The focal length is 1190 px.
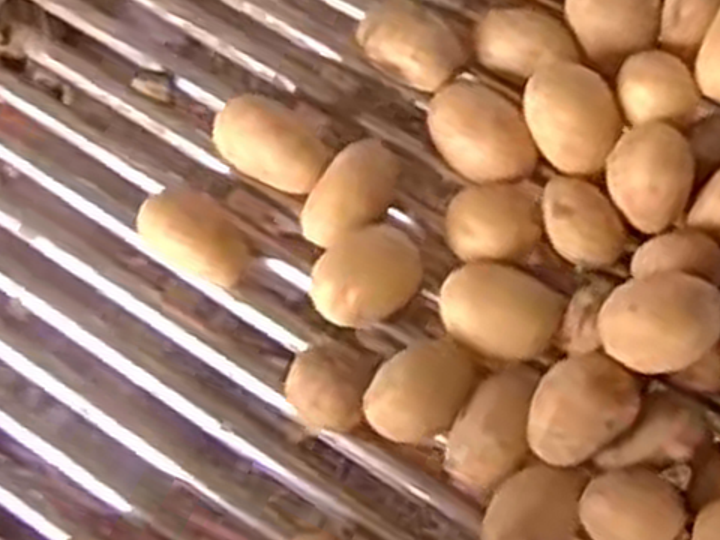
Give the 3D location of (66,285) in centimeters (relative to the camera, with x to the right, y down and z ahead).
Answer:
(-16.8, 0.9, 68.8)

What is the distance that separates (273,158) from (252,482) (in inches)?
6.97

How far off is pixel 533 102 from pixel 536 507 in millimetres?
212

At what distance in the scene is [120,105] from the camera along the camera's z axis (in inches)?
28.43

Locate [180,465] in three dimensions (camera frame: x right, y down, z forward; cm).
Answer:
(-9.7, 10.7, 65.6)

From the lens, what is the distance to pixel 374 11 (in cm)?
68.4

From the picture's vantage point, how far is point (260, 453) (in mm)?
653

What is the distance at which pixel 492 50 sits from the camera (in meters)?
0.665

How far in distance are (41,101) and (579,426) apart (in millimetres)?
383

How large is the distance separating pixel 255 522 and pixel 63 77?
295mm

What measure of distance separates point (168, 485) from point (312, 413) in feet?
0.316

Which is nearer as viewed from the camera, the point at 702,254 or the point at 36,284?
the point at 702,254

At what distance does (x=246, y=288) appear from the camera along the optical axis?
0.666 m

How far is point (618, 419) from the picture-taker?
0.575 metres

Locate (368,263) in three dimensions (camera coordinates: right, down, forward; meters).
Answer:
(0.005, -0.004, 0.624)

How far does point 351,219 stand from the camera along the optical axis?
0.639m

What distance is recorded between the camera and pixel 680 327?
1.811 ft

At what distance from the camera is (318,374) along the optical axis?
0.621 m

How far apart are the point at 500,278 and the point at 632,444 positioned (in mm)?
108
